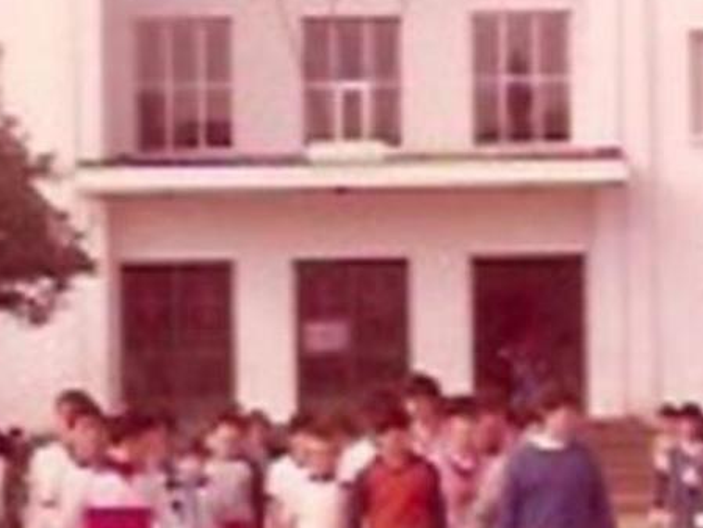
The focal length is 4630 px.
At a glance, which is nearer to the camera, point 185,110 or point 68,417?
point 68,417

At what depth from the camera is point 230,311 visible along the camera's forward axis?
70910 mm

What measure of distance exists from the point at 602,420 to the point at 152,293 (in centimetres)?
747

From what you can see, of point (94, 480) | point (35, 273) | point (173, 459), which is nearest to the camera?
point (94, 480)

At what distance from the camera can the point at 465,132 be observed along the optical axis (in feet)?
233

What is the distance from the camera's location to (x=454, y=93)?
233 ft

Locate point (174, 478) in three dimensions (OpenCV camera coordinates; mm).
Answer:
(-1086, 1316, 28381)

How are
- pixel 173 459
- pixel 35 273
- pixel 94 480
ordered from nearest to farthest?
1. pixel 94 480
2. pixel 173 459
3. pixel 35 273

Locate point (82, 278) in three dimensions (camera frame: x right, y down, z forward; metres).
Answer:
(-3.87, 0.20, 66.49)

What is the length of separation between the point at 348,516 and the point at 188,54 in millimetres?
45982

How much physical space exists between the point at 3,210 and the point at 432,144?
1139cm

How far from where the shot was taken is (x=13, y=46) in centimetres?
6886

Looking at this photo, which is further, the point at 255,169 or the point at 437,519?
the point at 255,169

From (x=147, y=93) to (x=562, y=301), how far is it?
7108 mm

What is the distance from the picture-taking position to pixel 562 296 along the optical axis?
70786mm

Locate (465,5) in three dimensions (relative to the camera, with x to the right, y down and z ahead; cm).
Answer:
(174, -394, 7065)

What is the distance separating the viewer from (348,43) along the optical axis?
232ft

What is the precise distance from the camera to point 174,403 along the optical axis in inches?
2778

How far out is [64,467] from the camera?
78.8 feet

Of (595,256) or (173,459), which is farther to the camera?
(595,256)

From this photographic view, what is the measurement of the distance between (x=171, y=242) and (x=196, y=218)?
0.52 meters

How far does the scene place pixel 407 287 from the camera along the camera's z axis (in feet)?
232

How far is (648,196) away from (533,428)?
44336 mm
